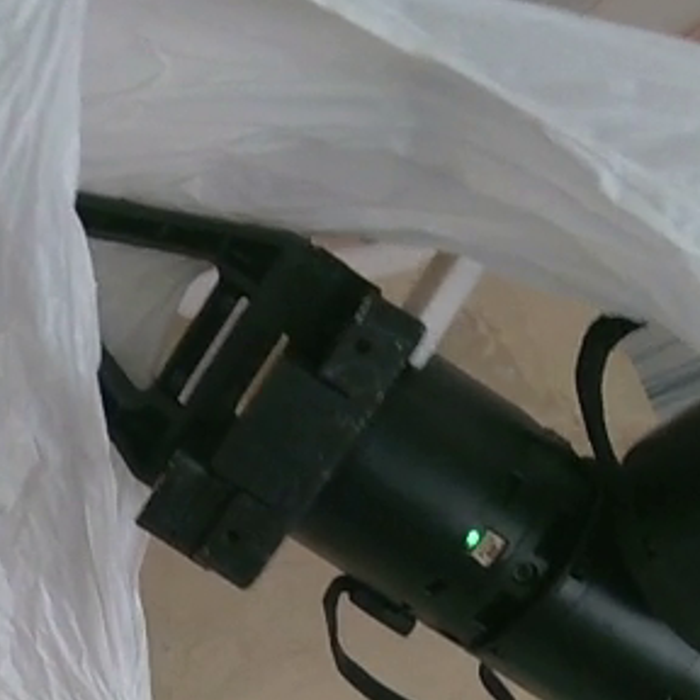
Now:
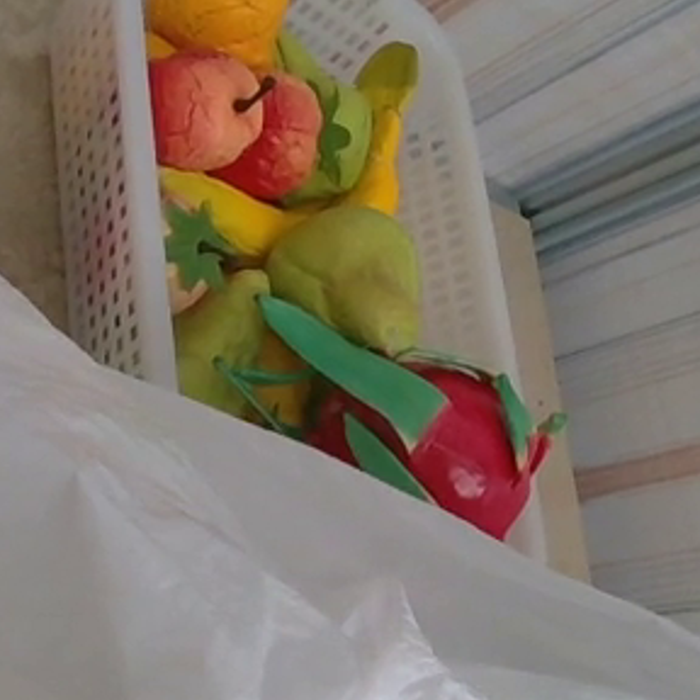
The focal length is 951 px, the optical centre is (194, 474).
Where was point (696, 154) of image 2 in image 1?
out of view
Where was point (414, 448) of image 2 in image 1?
hidden
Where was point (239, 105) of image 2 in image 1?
out of view
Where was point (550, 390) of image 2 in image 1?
hidden
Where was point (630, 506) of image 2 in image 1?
hidden
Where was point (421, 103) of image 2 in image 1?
out of view
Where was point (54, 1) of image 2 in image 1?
out of view
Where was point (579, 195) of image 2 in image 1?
out of view
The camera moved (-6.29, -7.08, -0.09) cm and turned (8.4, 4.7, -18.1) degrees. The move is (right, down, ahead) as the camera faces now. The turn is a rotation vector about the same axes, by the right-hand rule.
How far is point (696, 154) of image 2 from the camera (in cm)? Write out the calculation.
Match in image 1: out of view, so can't triangulate
Depth by eye ≈ 77.7 cm
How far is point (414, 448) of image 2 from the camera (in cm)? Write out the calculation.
Match in image 1: hidden, so can't triangulate
Depth by eye ≈ 41.2 cm
